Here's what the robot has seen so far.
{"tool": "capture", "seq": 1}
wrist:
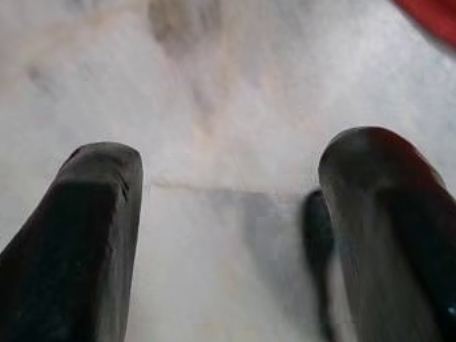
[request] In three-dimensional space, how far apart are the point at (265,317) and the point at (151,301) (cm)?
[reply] 13.9
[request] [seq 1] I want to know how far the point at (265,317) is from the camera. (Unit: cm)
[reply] 65.6
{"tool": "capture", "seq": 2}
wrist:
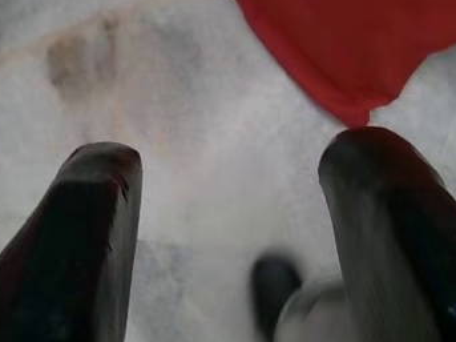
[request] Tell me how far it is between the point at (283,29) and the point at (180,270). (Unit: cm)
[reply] 31.4
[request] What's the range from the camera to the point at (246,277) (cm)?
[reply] 66.4
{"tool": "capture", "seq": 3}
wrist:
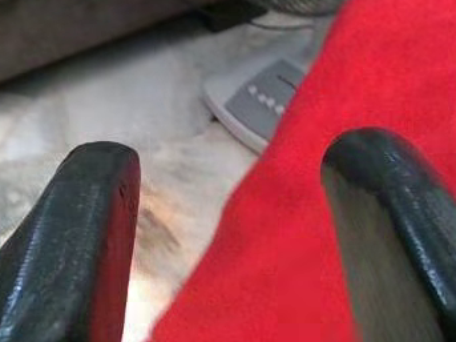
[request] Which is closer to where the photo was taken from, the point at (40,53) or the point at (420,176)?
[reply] point at (420,176)
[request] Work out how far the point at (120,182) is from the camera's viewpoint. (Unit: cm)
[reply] 8.5
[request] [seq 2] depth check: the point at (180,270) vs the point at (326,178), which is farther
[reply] point at (180,270)
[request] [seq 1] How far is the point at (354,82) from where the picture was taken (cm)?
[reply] 64.1
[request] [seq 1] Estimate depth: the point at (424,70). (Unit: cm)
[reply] 63.6
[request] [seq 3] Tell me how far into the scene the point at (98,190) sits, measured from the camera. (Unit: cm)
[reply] 7.7
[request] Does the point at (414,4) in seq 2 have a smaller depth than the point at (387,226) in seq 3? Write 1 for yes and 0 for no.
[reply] 0
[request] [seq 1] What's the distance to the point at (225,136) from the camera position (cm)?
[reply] 65.2
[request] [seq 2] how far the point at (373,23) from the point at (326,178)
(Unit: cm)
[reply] 44.8
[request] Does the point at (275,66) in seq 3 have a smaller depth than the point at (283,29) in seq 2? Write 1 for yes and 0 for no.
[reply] 0
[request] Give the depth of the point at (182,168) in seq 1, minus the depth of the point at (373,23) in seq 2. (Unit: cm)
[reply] 14.3
